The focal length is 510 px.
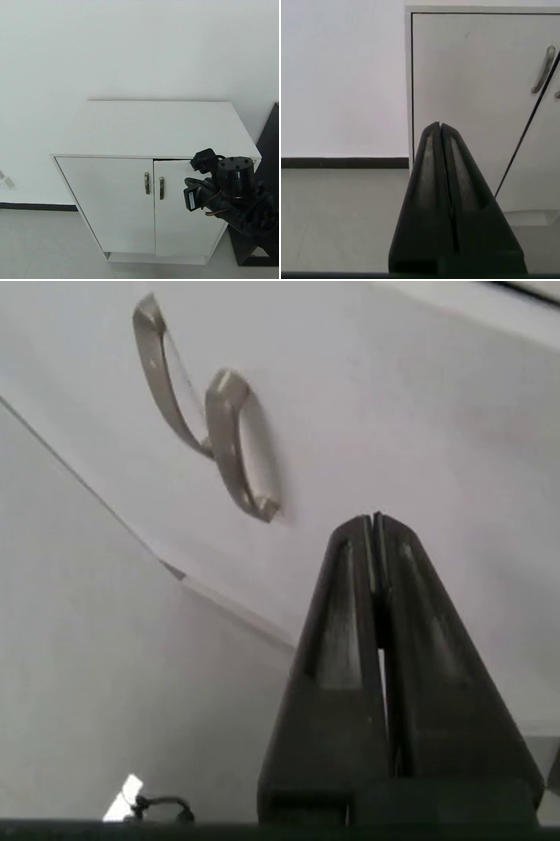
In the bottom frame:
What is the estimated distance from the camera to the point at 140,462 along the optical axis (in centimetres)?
40.8

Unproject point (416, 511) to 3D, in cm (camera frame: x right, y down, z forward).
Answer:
(5.9, -2.1, 21.8)

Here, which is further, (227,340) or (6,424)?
(6,424)

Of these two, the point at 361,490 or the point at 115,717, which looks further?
the point at 115,717

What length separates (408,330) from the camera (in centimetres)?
13.6

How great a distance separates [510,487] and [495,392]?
0.042m

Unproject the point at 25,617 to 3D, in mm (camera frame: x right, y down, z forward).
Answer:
(-494, 111, 1059)

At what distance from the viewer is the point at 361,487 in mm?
230

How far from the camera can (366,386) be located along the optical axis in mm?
165

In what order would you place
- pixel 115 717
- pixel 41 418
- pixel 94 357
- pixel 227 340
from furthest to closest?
pixel 115 717, pixel 41 418, pixel 94 357, pixel 227 340

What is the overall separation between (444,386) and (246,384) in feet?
0.287

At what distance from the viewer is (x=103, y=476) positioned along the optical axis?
1.757ft

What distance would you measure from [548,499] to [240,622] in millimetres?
877

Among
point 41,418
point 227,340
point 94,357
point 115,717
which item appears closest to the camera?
point 227,340

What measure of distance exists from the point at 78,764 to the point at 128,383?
0.874m

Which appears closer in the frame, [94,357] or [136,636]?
[94,357]

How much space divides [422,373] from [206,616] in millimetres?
910

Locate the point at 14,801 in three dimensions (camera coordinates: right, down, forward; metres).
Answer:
(-0.467, 0.427, 0.962)

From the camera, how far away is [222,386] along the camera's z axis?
0.198 meters

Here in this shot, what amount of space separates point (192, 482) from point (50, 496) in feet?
2.822

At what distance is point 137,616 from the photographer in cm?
103.6

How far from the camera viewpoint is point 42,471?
114.9 cm

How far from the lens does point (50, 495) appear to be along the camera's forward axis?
113.2 centimetres
